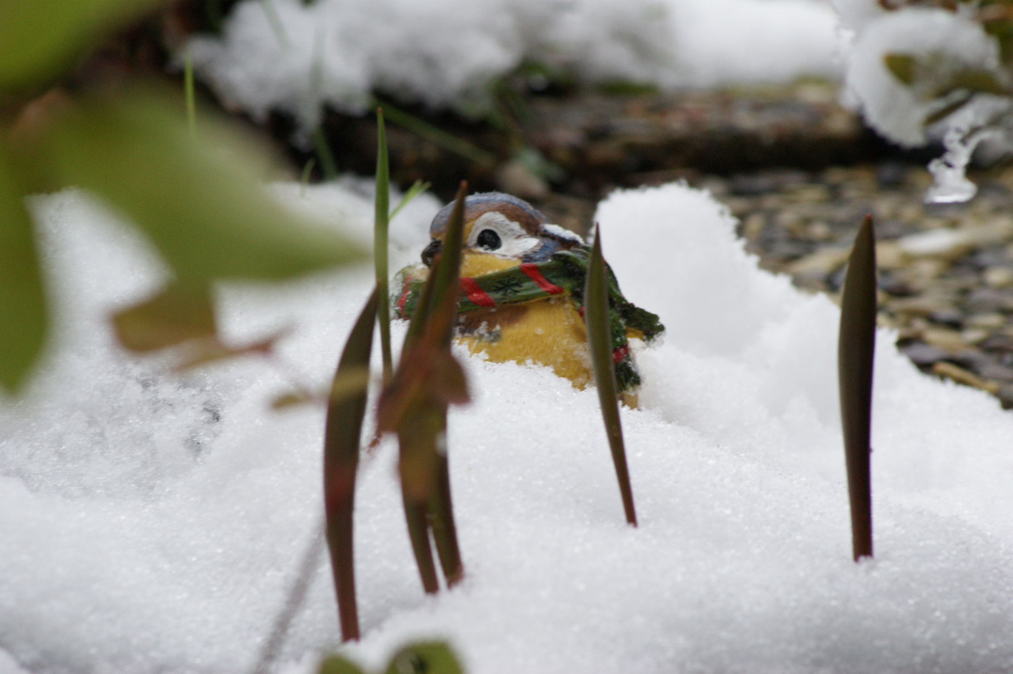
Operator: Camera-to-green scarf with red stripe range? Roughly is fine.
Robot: 350 millimetres.
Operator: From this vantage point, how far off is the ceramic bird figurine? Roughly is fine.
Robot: Looks like 350 millimetres.
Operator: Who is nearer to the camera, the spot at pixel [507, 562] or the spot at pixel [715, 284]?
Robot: Looks like the spot at pixel [507, 562].
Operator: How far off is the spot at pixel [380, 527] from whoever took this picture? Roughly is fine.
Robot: 281 millimetres.
